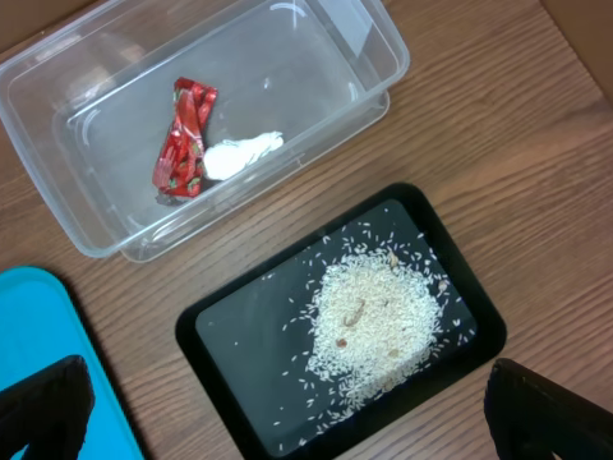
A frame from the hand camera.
Which way, and how far, should the hand shift sideways to be centered on the black tray near x=226, y=334? Tell me briefly.
=> Just about 6.3 centimeters to the left.
What forward distance along the tool axis separates the fingertips from the black tray near x=226, y=334? Tell me briefly.
=> About 26.7 centimeters, forward only.
